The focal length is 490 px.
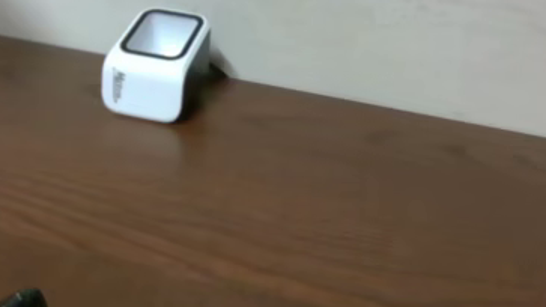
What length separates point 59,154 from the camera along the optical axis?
1.455 feet

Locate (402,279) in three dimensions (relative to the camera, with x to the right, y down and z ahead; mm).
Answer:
(93, 90, 346)

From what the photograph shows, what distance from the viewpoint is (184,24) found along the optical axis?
0.54 m

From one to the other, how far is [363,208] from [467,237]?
87 mm

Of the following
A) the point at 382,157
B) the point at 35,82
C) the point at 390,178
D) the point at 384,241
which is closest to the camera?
the point at 384,241

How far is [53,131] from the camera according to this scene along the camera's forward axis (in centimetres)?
47.6

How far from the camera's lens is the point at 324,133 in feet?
1.73

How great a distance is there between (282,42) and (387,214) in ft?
0.92

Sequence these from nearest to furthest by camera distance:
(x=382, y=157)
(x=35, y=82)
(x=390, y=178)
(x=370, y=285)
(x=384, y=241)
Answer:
(x=370, y=285), (x=384, y=241), (x=390, y=178), (x=382, y=157), (x=35, y=82)

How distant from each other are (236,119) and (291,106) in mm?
78

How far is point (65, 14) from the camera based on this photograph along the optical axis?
65.2cm

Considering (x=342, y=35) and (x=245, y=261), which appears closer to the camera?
(x=245, y=261)

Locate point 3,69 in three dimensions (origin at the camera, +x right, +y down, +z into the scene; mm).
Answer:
(-320, -99, 590)

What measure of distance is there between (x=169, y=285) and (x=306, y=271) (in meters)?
0.09

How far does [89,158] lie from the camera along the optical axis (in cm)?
44.3

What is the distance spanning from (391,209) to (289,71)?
263 mm

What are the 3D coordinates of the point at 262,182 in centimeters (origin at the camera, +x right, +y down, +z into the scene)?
(-0.9, 2.6, 43.5)

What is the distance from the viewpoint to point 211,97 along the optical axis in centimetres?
58.1

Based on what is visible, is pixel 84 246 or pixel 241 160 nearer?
pixel 84 246

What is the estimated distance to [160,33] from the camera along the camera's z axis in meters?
0.53

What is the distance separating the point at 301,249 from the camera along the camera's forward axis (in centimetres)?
36.4

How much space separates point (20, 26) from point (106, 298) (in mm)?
515

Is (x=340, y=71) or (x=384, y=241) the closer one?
(x=384, y=241)
